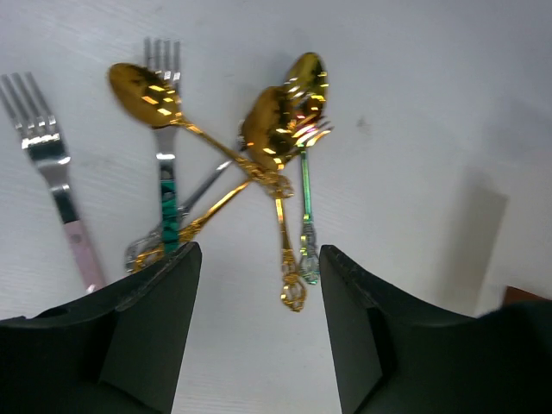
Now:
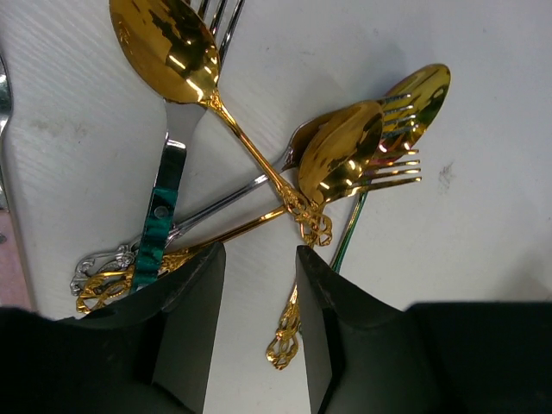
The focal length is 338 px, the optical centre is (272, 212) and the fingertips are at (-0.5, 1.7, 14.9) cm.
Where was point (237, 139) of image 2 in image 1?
[203, 140]
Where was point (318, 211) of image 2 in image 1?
[276, 174]
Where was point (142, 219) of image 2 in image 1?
[160, 211]
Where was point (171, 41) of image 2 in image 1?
[144, 89]
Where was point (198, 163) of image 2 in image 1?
[184, 162]
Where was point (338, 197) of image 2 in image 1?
[287, 161]
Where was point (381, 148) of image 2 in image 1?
[299, 117]
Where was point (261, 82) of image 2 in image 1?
[206, 100]
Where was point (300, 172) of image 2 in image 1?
[249, 147]
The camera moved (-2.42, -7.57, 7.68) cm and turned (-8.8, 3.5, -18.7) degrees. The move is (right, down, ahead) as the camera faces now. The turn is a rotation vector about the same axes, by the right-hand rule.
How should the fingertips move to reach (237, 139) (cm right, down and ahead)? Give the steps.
Match in image 1: (203, 140)
Lens distortion: small
With the camera's turn undone = (203, 140) rotated by (8.8, -3.5, 18.7) degrees = (215, 60)
Disparity in y = 60 - 139 = -79 px
Pixels from centre = 60 - 212 = -152 px
Depth = (focal length × move down - pixels from centre × move ahead) / disparity = (338 × (-7.57) - (-152) × 7.68) / (-79) = (-2558.66 - (-1167.36)) / (-79) = -1391.3 / (-79) = 17.6 cm
Right of the camera = (x - centre x) × depth / focal length = (237 - 272) × 17.6 / 338 = -1.8 cm
Down from the camera = (y - centre y) × depth / focal length = (139 - 212) × 17.6 / 338 = -3.8 cm
From the fingertips = (right, down, depth) - fingertips = (-1.8, -3.8, 17.6) - (-0.5, 1.7, 14.9) = (-1.3, -5.5, 2.7) cm
Would the fingertips close on that exact spot? no
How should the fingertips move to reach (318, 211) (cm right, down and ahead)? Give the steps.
Match in image 1: (276, 174)
Lens distortion: small
With the camera's turn undone = (276, 174) rotated by (8.8, -3.5, 18.7) degrees = (276, 121)
Disparity in y = 121 - 211 = -90 px
Pixels from centre = 121 - 212 = -91 px
Depth = (focal length × move down - pixels from centre × move ahead) / disparity = (338 × (-7.57) - (-91) × 7.68) / (-90) = (-2558.66 - (-698.88)) / (-90) = -1859.78 / (-90) = 20.7 cm
Right of the camera = (x - centre x) × depth / focal length = (318 - 272) × 20.7 / 338 = 2.8 cm
Down from the camera = (y - centre y) × depth / focal length = (211 - 212) × 20.7 / 338 = -0.1 cm
From the fingertips = (right, down, depth) - fingertips = (2.8, -0.1, 20.7) - (-0.5, 1.7, 14.9) = (3.3, -1.8, 5.8) cm
Would the fingertips close on that exact spot? no
